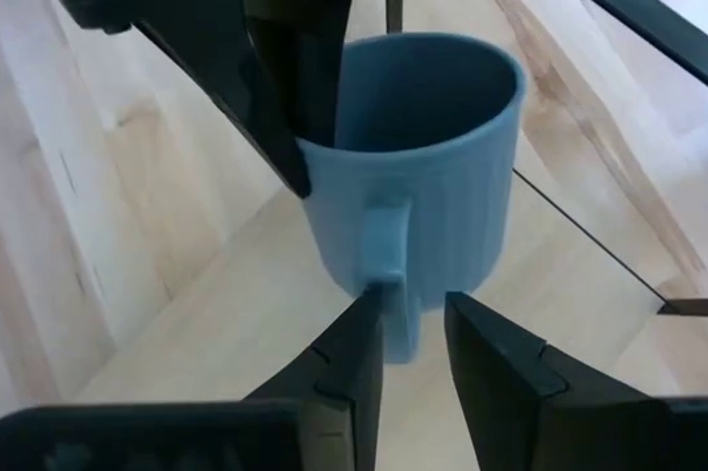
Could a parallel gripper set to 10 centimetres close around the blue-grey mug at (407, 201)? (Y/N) Y.
